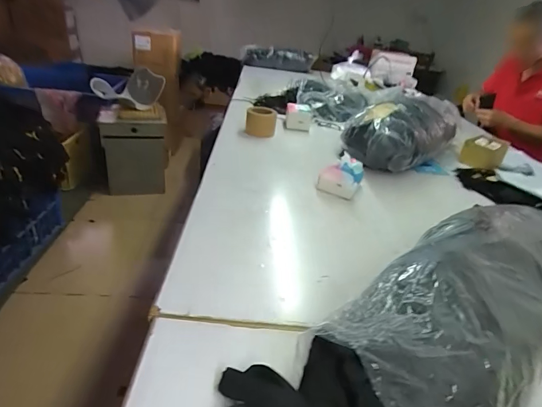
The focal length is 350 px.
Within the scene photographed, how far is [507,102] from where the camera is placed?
66.74 inches

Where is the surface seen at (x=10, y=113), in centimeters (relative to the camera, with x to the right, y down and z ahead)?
(-102.7, -35.5, 139.3)

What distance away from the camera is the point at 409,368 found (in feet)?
1.009

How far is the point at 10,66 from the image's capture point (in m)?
2.195

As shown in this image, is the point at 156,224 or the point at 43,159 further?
the point at 156,224

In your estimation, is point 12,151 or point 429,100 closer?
point 12,151

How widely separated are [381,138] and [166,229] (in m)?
1.479

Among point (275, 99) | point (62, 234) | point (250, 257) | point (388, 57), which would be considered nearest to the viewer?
point (250, 257)

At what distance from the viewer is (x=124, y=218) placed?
2088 millimetres

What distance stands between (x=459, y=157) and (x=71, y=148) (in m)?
2.079

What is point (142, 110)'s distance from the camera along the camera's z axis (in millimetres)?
2104

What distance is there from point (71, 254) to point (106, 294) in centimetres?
38.0

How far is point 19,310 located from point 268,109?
1.293 metres

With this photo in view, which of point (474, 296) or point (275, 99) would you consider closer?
point (474, 296)

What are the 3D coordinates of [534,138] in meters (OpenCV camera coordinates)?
(1.219, -0.301, 1.638)

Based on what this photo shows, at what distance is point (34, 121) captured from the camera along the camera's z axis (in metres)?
1.501

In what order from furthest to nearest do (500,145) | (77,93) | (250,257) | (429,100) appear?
(77,93), (429,100), (500,145), (250,257)

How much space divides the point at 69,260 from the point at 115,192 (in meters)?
0.623

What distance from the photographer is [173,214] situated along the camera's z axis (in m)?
2.184

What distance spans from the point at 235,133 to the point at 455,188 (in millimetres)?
728

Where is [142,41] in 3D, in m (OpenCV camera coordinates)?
(-0.869, -1.098, 2.400)

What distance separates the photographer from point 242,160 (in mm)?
1095

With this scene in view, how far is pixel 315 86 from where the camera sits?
161.3 centimetres
